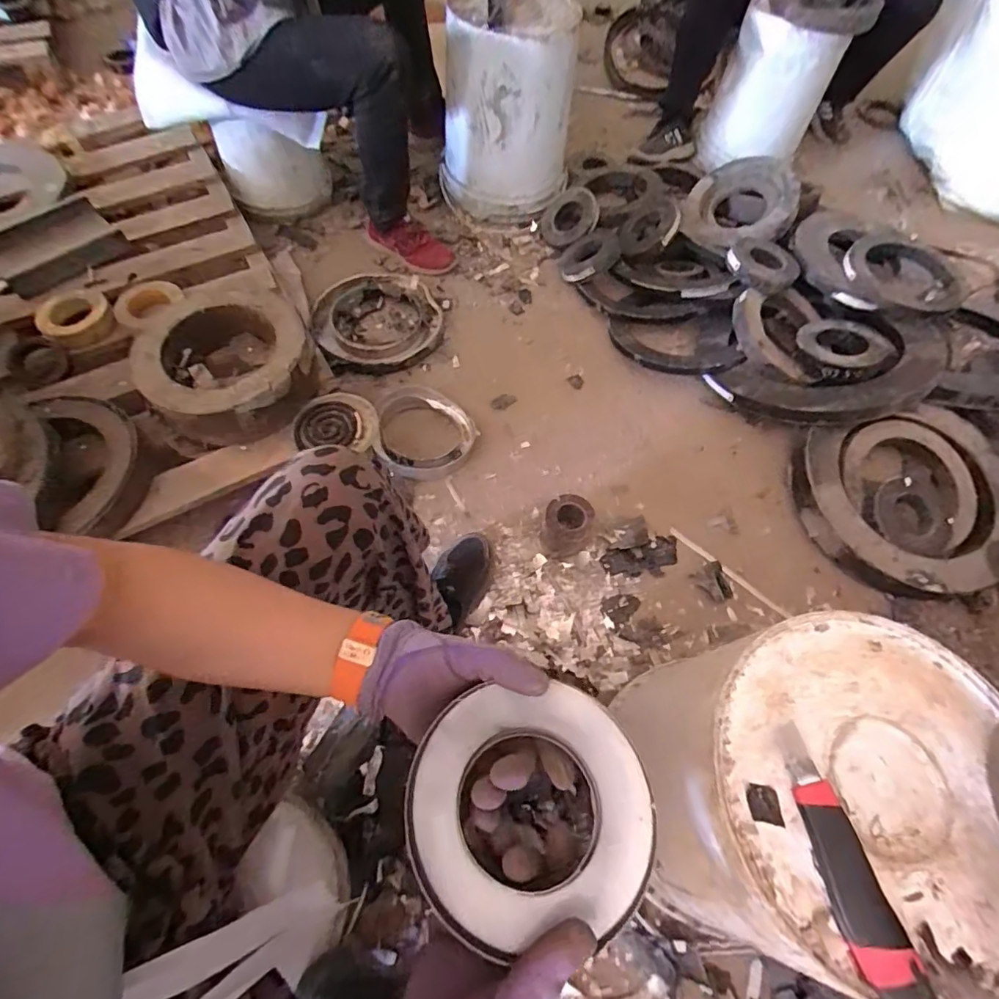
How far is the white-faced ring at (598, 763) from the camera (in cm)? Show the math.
Edge pixels: (499, 687), (499, 965)
Real size ≈ 16.5 cm
Size in the image = 965 - 687 = 278 px
Focal length ≈ 520 px
Depth = focal length × real size / size in the image = 520 × 16.5 / 278 = 30.9 cm
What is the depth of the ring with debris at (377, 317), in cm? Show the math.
Edge pixels: (310, 323), (444, 323)
Real size ≈ 29.5 cm
Size in the image = 444 - 310 = 134 px
Depth = focal length × real size / size in the image = 520 × 29.5 / 134 = 114.5 cm
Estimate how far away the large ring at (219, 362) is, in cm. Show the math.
Edge pixels: (128, 366), (318, 366)
Real size ≈ 32.4 cm
Size in the image = 318 - 128 = 190 px
Depth = focal length × real size / size in the image = 520 × 32.4 / 190 = 88.7 cm
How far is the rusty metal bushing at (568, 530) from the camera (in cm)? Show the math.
Edge pixels: (567, 493), (567, 557)
Real size ≈ 11.4 cm
Size in the image = 557 - 493 = 64 px
Depth = focal length × real size / size in the image = 520 × 11.4 / 64 = 92.6 cm
